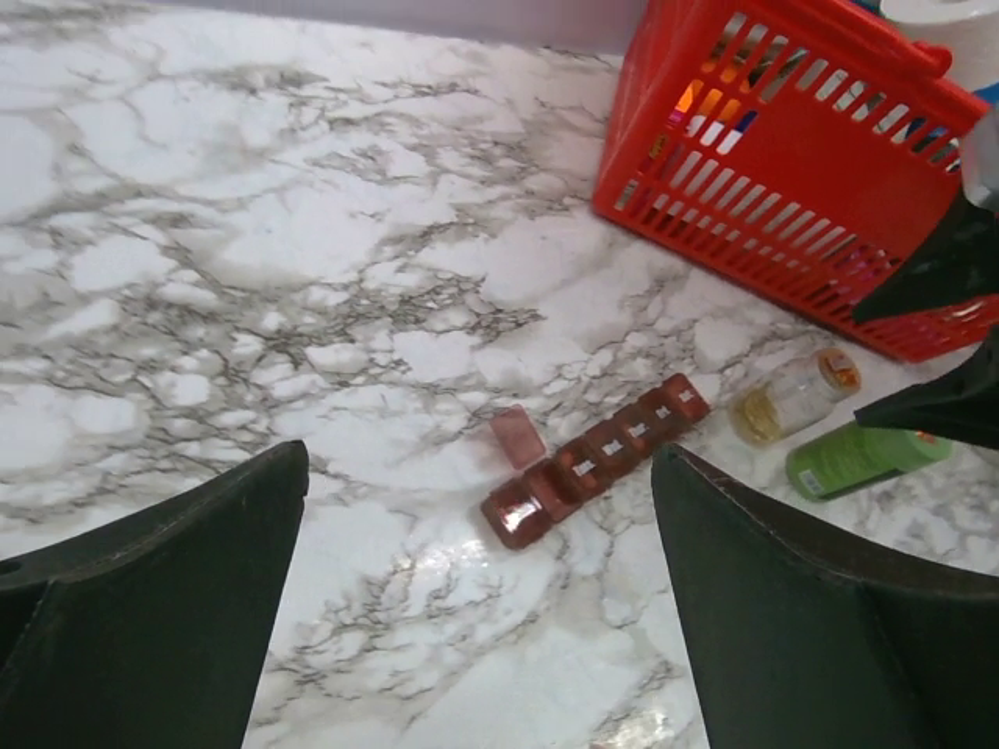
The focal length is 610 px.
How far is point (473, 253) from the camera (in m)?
0.49
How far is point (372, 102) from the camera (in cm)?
52.4
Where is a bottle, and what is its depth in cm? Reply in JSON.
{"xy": [796, 397], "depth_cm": 44.7}
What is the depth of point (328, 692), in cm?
31.7
